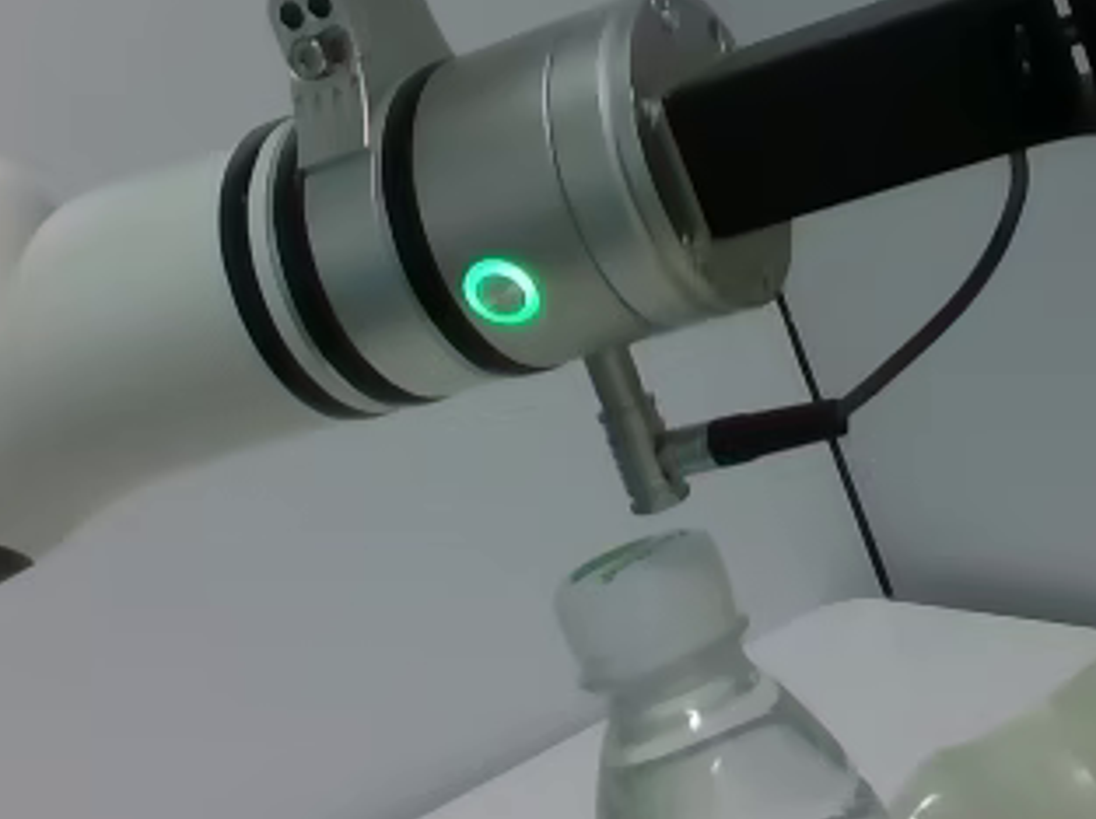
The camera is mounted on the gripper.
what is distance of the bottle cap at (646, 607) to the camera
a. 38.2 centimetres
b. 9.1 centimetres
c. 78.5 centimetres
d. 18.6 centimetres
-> a. 38.2 centimetres
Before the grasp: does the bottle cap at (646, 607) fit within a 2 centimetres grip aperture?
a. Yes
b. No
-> b. No
